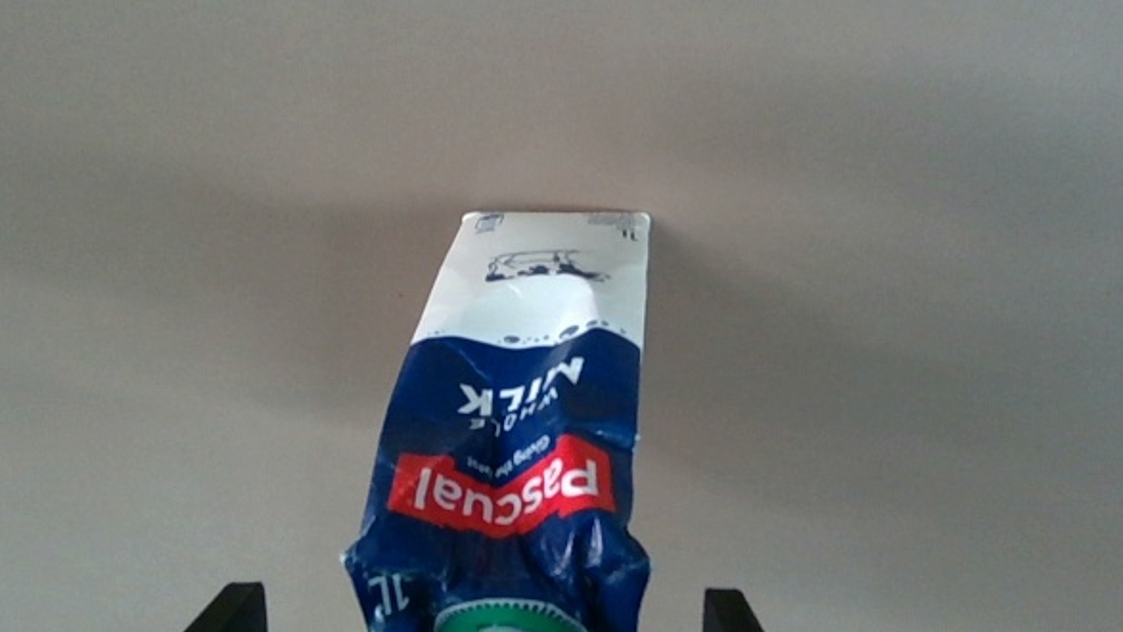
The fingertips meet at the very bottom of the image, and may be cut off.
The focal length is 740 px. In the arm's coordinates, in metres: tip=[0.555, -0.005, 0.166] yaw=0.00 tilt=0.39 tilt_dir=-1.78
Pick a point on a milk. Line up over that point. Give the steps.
Milk: pixel (518, 447)
Spot straight below the gripper: (492, 605)
Error right in the image ≈ 0.005 m
Error up in the image ≈ 0.029 m
Image right, in the arm's axes = (cos(yaw), sin(yaw)) = (cos(0.00), sin(0.00)) = (1.000, 0.000)
Image up, in the arm's axes = (-sin(yaw), cos(yaw)) = (0.000, 1.000)
Move = error right × image right + error up × image up = 0.005 × (1.000, 0.000) + 0.029 × (0.000, 1.000) = (0.005, 0.029) m
Goal = tip + move = (0.555, -0.005) + (0.005, 0.029) = (0.560, 0.024) m
Distance to move = √(0.005² + 0.029²) = 0.029 m
Lined up to begin with (within 0.02 m)? 0.029 ≥ 0.02, so no
